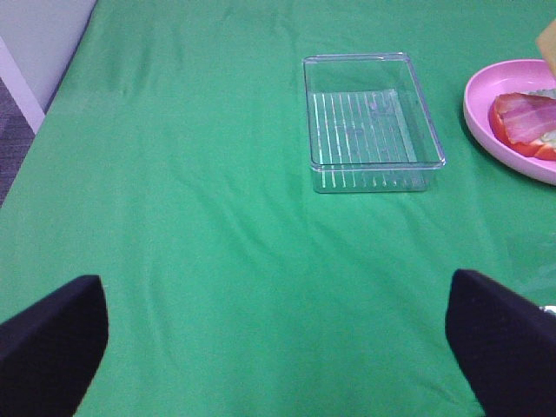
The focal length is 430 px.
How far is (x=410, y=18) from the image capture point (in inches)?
27.05

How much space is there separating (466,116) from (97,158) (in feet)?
1.425

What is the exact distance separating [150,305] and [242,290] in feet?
0.270

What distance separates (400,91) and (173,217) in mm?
333

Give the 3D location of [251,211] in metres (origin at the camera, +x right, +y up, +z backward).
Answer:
(-0.026, -0.023, -0.447)

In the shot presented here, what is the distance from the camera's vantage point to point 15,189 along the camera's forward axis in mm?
472

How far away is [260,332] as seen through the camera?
0.365 meters

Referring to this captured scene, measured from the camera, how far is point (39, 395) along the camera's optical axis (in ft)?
0.291

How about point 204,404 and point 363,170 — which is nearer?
point 204,404

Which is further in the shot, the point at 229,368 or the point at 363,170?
the point at 363,170

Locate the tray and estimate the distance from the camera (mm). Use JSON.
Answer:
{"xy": [369, 122], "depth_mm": 533}

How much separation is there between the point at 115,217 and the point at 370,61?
359 mm

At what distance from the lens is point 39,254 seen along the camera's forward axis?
1.375 ft

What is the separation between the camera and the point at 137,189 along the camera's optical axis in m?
0.469

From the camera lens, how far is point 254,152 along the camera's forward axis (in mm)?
503

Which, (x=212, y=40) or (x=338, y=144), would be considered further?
(x=212, y=40)

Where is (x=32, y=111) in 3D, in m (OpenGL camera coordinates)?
(-0.312, 0.100, -0.554)

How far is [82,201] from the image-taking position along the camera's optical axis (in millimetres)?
460
